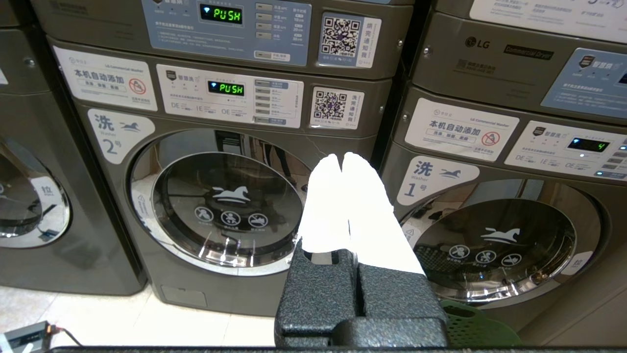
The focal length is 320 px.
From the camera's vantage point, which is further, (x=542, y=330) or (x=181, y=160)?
(x=542, y=330)

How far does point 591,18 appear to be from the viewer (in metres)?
0.48

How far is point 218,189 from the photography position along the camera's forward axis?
825mm

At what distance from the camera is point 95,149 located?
75.7 centimetres

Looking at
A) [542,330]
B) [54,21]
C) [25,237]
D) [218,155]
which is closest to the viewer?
[54,21]

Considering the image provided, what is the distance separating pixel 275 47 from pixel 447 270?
0.77 m

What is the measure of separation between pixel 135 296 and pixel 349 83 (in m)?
1.18

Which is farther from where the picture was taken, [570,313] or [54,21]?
[570,313]

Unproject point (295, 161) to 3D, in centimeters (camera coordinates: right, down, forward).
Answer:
(-4.5, -3.6, 74.3)

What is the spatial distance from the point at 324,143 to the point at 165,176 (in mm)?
410

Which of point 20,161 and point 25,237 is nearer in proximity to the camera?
point 20,161

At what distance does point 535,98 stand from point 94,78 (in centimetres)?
82.8

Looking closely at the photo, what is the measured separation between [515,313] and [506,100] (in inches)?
32.12

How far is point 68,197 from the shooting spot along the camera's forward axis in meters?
0.88

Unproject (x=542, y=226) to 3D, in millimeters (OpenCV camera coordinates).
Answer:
(568, 124, 798)

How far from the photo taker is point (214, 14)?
20.92 inches

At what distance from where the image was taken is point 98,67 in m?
0.61

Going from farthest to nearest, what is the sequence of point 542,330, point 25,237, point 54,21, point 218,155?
point 542,330
point 25,237
point 218,155
point 54,21

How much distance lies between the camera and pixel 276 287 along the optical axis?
1.08 m

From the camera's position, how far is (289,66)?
589 millimetres

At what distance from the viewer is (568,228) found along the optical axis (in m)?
0.79

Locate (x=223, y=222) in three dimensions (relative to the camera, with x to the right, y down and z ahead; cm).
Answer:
(-25.6, 12.7, 90.2)

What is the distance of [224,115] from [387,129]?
36.4cm
